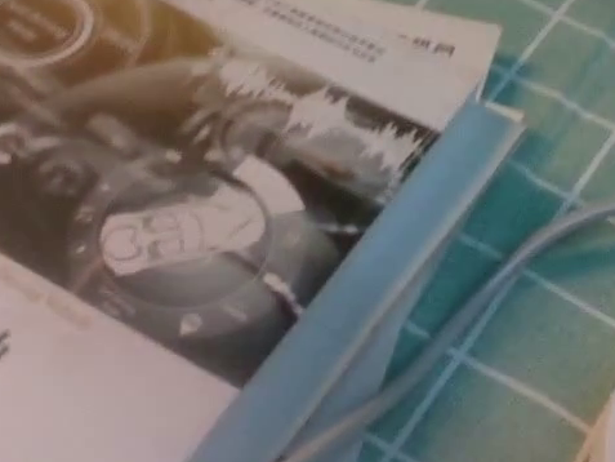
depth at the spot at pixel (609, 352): 36.3 centimetres
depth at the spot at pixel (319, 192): 35.0 centimetres
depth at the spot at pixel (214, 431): 30.8 centimetres
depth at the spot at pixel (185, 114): 37.0 centimetres
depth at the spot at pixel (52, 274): 33.5 centimetres
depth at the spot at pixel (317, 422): 33.2 centimetres
